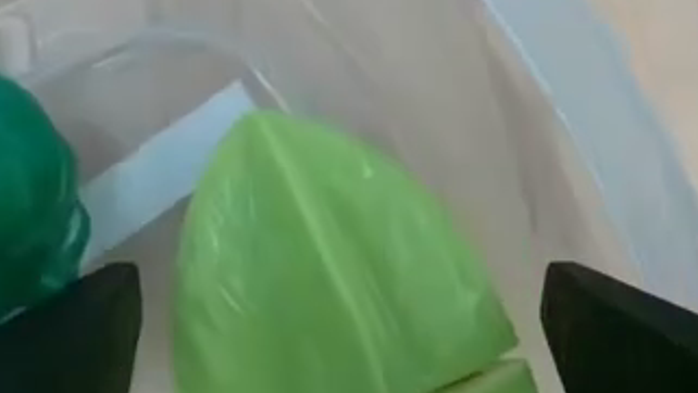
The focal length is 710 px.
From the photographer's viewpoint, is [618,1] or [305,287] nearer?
[305,287]

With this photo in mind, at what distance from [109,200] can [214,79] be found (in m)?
0.027

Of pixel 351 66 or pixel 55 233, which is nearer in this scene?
pixel 55 233

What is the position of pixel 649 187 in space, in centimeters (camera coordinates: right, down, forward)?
(5.3, -0.2, 13.2)

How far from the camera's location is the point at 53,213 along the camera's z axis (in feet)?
0.281

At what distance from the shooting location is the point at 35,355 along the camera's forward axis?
73 mm

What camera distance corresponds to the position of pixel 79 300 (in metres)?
0.088

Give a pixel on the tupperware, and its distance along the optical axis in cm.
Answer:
(540, 66), 12.6 cm

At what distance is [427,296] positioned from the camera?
0.089m

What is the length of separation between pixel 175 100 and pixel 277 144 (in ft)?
0.112

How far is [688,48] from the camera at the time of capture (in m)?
0.131

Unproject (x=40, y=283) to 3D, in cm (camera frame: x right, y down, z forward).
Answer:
(-4.0, 1.1, 8.8)

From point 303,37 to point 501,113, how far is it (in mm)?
37

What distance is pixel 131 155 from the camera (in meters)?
0.115

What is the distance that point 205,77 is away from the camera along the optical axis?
0.116 m

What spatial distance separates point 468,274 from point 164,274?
0.053m

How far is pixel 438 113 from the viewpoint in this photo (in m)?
0.123
